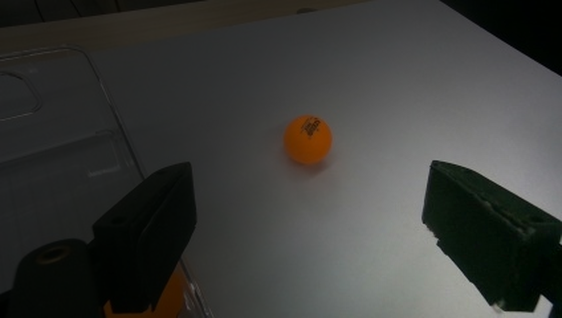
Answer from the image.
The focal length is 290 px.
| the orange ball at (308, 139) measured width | 0.038 m. |
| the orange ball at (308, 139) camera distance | 0.219 m. |
